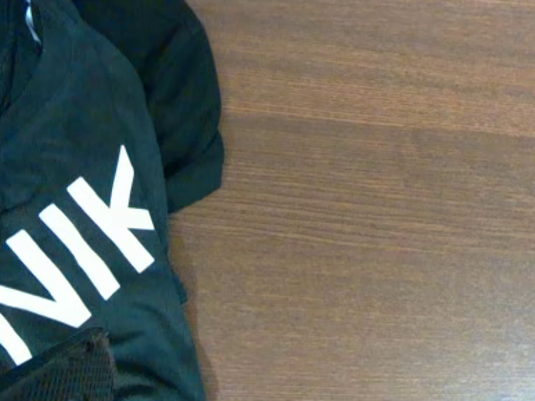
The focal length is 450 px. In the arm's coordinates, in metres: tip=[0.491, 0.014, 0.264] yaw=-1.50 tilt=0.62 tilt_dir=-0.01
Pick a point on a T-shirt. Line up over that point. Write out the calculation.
T-shirt: at (31, 231)
Where the gripper would land: (314, 286)
Gap right in the image ≈ -0.214 m
Gap up in the image ≈ 0.040 m
Image right, in the arm's axes = (cos(yaw), sin(yaw)) = (cos(-1.50), sin(-1.50)) = (0.071, -0.997)
Image up, in the arm's axes = (-sin(yaw), cos(yaw)) = (0.997, 0.071)
Move = gap right * image right + gap up * image up = -0.214 * (0.071, -0.997) + 0.040 * (0.997, 0.071) = (0.025, 0.216) m
Goal = tip + move = (0.491, 0.014) + (0.025, 0.216) = (0.516, 0.230) m
Length of the move = sqrt(0.025^2 + 0.216^2) = 0.217 m
Lined up already (within 0.02 m)? 0.217 >= 0.02, so no
